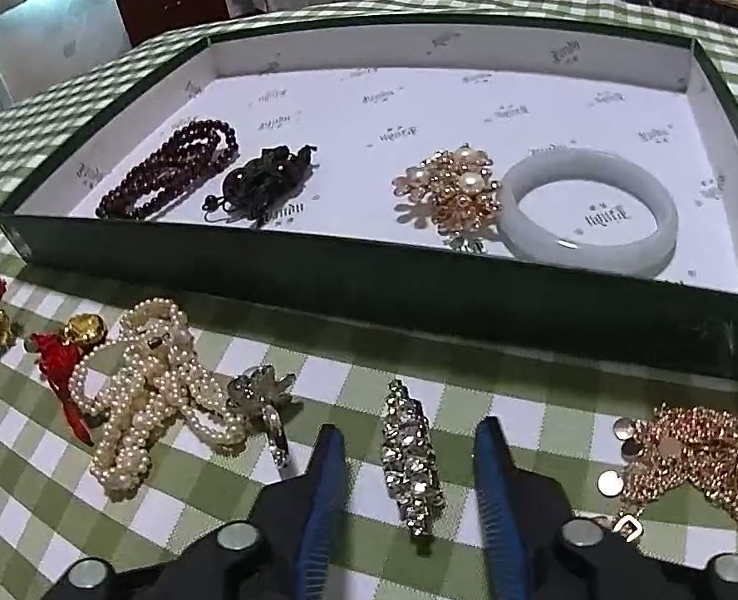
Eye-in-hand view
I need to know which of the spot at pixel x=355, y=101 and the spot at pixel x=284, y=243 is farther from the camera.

the spot at pixel x=355, y=101

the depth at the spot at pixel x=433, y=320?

~150 millimeters

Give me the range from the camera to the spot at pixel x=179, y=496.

~130 millimeters

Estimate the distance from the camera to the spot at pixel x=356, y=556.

~112 millimeters

